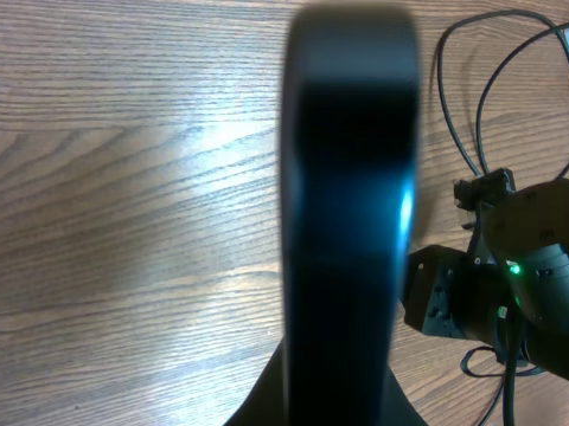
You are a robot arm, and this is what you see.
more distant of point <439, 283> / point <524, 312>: Point <439, 283>
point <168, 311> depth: 314 mm
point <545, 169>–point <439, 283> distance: 282 mm
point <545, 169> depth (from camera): 441 mm
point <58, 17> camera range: 271 mm
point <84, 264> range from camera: 291 mm
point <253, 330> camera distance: 340 mm
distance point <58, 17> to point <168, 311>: 225 mm
